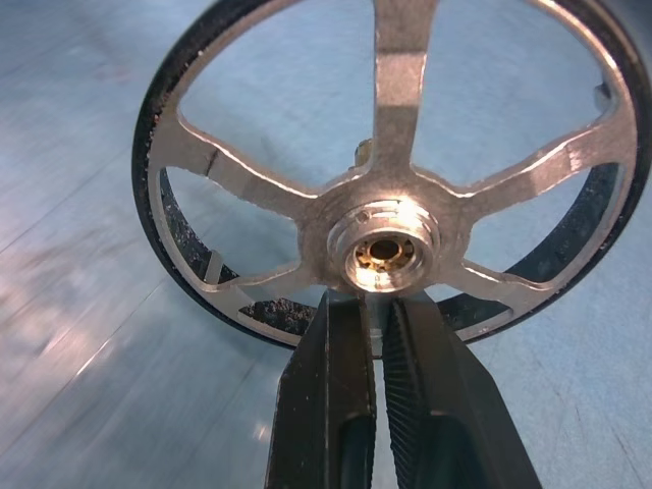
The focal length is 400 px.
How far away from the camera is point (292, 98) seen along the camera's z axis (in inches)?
8.29

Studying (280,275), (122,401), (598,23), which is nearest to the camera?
(598,23)

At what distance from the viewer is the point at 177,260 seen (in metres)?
0.089

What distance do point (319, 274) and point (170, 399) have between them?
0.095 metres

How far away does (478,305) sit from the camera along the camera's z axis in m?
0.100

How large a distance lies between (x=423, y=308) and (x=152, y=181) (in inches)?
2.29

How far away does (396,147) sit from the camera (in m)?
0.068

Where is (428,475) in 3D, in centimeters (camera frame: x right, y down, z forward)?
(1.7, 3.6, 6.3)

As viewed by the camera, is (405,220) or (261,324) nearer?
(405,220)

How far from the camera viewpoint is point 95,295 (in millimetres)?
150

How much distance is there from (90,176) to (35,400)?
3.37 inches

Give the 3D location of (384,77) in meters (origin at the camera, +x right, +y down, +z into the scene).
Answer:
(0.010, -0.026, 0.063)

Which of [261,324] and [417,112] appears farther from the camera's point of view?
[261,324]

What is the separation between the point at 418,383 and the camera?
0.064m

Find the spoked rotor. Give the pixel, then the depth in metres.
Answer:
[387,234], 0.074 metres

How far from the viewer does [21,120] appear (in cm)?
16.2

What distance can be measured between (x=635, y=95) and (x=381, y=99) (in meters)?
0.043

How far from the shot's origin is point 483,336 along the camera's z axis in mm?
102
